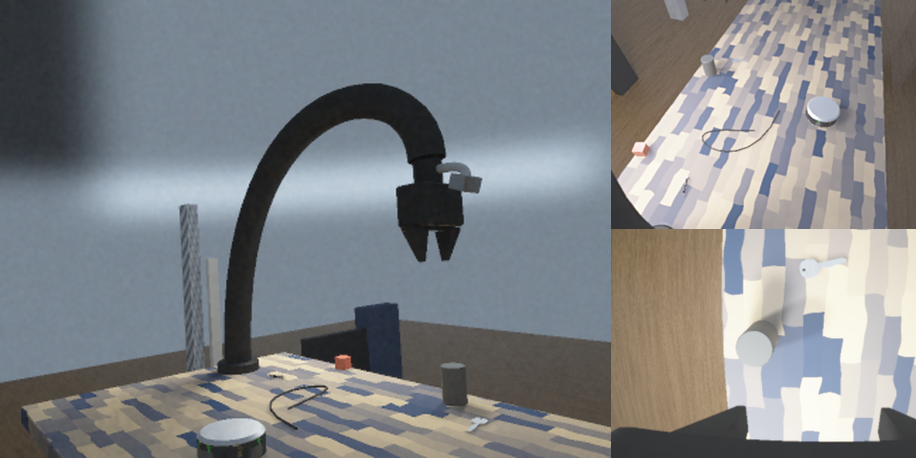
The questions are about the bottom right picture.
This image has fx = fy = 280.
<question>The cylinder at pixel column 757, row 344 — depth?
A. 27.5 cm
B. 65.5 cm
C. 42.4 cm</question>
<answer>A</answer>
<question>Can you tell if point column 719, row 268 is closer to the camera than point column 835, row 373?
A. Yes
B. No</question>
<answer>B</answer>
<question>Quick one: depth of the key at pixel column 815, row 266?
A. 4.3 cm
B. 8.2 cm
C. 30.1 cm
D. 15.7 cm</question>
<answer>C</answer>
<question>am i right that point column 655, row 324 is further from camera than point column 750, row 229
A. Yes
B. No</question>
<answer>A</answer>
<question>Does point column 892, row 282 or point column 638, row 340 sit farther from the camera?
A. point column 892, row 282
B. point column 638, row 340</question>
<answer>B</answer>
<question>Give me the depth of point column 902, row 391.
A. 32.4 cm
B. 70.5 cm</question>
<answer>A</answer>
